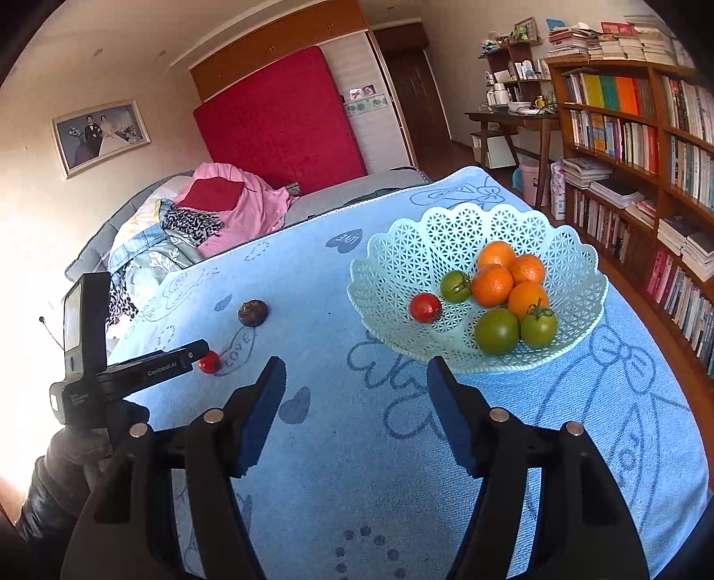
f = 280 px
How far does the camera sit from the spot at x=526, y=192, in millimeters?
1762 millimeters
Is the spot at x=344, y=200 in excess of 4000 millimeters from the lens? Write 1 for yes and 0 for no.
0
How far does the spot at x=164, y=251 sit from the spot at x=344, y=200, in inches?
46.4 inches
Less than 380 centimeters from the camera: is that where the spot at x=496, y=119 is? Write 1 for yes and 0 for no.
1
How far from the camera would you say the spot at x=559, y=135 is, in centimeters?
125.6 centimeters
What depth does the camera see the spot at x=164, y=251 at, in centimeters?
100.9 centimeters
